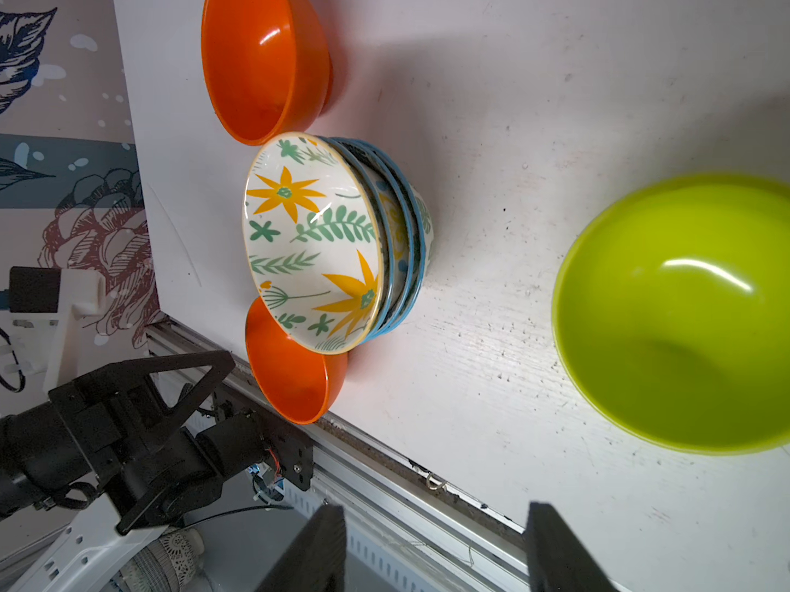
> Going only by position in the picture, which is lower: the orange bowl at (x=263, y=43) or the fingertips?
The fingertips
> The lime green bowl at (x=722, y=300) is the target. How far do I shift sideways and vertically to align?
Right 14.1 cm and up 1.3 cm
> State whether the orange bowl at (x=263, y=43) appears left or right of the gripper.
Left
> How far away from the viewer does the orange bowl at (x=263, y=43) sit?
29.0 cm
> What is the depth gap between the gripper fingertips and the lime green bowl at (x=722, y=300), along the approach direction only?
10.3 cm
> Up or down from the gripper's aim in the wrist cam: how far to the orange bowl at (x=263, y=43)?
Up 13.7 cm
